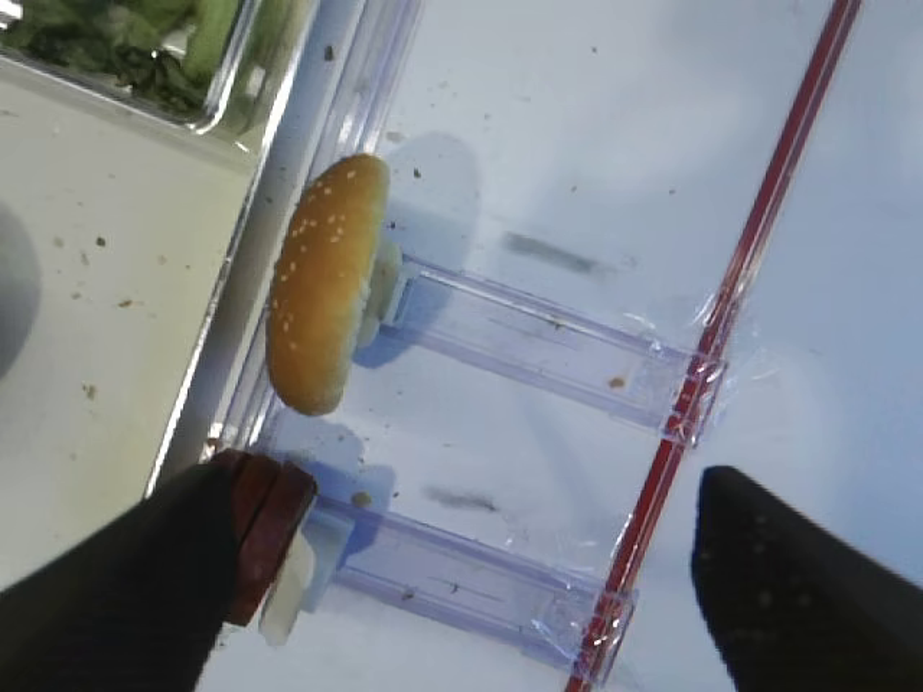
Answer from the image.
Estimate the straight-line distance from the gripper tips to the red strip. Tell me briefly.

21.8 cm.

